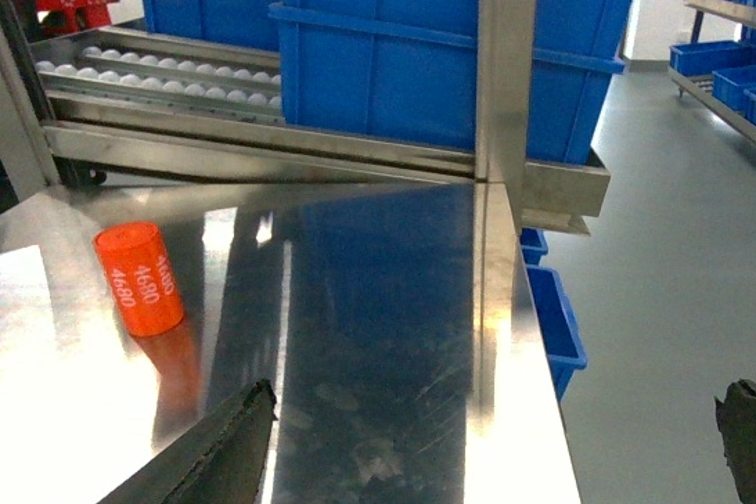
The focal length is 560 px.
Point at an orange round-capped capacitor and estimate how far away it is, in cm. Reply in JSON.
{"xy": [130, 248], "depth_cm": 41.1}
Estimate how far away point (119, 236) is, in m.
0.424
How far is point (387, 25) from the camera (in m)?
0.720
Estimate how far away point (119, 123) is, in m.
0.759
